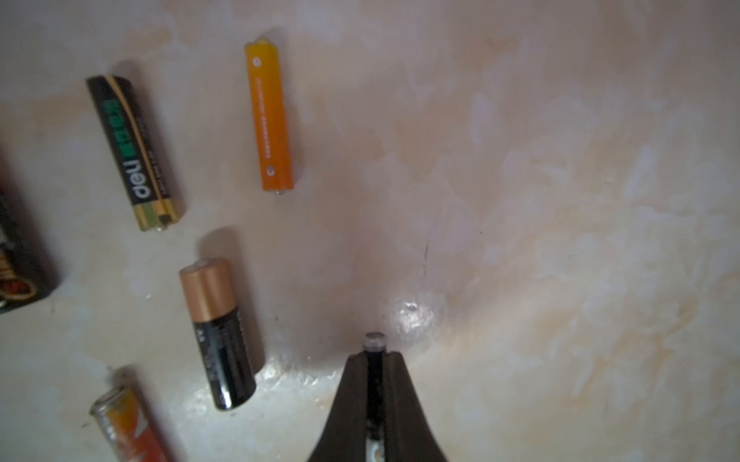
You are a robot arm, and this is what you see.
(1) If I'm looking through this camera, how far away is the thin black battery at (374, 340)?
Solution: Approx. 10.7 centimetres.
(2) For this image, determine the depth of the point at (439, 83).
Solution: Approx. 9.8 centimetres.
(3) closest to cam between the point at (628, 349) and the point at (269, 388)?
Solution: The point at (269, 388).
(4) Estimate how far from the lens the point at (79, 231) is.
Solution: Approx. 8.7 centimetres.
